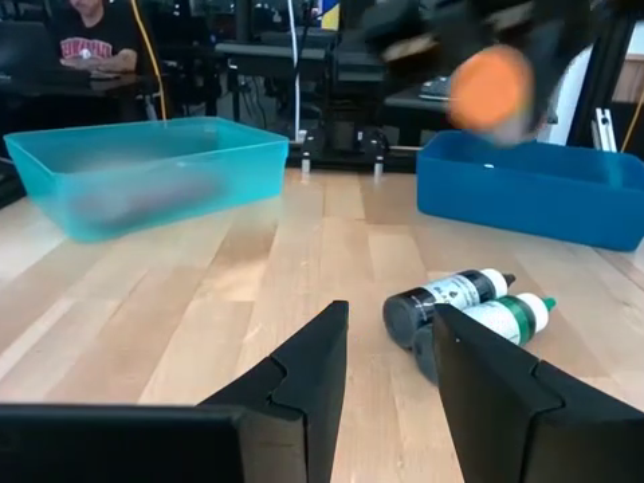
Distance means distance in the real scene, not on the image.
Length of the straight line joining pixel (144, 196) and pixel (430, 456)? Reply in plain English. Straight line: 348 millimetres.
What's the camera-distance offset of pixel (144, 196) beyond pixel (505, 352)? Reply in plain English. Looks like 355 millimetres.
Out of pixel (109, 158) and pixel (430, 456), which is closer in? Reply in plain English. Pixel (430, 456) is nearer.
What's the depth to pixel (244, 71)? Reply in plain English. Estimated at 1072 millimetres.
